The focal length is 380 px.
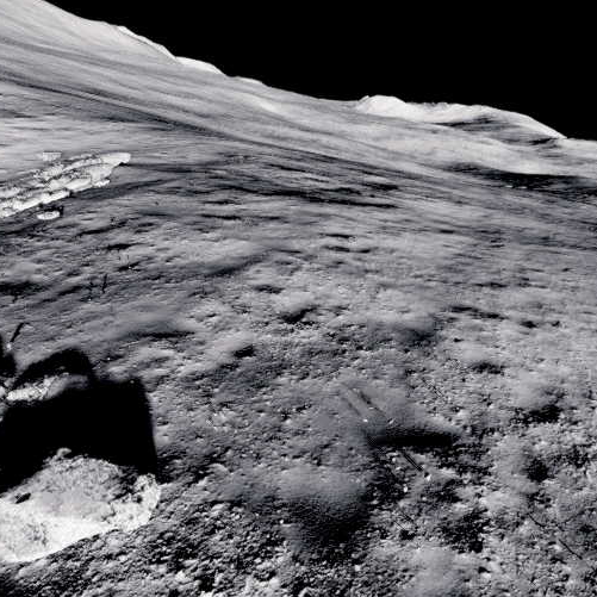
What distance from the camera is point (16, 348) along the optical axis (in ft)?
18.7

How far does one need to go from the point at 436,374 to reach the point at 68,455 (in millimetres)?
5043

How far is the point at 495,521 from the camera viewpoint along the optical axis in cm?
391

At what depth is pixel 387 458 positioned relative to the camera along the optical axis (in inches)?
172

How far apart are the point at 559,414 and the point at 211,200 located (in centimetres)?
1063

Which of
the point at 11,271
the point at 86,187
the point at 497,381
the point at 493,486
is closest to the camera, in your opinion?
the point at 493,486

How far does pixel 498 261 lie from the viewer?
11709 mm

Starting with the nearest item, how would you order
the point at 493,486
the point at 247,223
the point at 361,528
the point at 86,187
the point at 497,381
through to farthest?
the point at 361,528 → the point at 493,486 → the point at 497,381 → the point at 247,223 → the point at 86,187

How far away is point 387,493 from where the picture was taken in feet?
12.9

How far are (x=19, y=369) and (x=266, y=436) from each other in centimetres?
381

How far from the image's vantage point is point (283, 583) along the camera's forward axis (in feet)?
10.1

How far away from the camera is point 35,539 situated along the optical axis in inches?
122

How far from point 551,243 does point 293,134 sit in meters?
72.3

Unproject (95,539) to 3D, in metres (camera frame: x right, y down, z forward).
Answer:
(-1.92, 2.29, 3.31)

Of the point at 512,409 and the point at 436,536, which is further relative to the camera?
the point at 512,409

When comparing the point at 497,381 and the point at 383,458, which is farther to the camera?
the point at 497,381

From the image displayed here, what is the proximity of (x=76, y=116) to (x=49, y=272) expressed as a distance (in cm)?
2206

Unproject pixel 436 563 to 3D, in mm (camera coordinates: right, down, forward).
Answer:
(1267, 2436, 3399)

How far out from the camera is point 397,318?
7.41m

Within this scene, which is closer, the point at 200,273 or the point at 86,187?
the point at 200,273

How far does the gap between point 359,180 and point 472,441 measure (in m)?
17.0

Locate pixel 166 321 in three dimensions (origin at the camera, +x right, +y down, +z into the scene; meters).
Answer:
(-2.29, 0.40, 6.42)

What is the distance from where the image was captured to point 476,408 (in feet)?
17.8
